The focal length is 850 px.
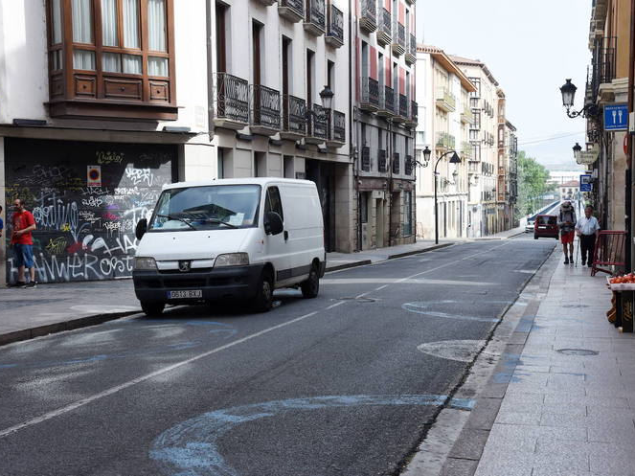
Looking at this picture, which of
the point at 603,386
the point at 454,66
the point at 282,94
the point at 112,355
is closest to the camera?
the point at 603,386

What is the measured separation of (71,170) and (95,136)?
95cm

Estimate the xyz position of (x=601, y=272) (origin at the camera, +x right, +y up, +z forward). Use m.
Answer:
(7.36, -0.89, 22.06)

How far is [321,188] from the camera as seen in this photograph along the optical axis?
34.7 meters

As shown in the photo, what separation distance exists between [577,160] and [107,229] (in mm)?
26236

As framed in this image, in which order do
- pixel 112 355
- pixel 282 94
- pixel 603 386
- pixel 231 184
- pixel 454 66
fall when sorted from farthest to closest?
pixel 454 66
pixel 282 94
pixel 231 184
pixel 112 355
pixel 603 386

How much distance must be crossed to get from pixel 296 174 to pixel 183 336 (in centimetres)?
1920

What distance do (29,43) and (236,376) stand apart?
13306mm

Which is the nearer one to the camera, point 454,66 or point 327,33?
point 327,33

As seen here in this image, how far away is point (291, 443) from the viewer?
18.5 ft

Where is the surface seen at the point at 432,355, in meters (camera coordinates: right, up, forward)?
(1.24, -1.27, 9.22)

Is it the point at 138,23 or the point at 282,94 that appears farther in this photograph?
the point at 282,94

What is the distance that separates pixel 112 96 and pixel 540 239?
4706cm

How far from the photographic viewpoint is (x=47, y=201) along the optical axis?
63.4 ft

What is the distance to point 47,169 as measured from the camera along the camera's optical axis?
19.3m

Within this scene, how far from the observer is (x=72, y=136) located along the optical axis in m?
19.3

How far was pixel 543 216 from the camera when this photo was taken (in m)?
64.4

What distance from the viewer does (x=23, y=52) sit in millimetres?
18596

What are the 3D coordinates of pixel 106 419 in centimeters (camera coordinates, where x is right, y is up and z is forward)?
(-155, -133, 629)

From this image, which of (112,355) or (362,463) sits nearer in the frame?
(362,463)

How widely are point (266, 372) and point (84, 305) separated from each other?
22.2 feet

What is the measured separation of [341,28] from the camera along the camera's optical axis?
1352 inches

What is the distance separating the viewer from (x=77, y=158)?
19.7m
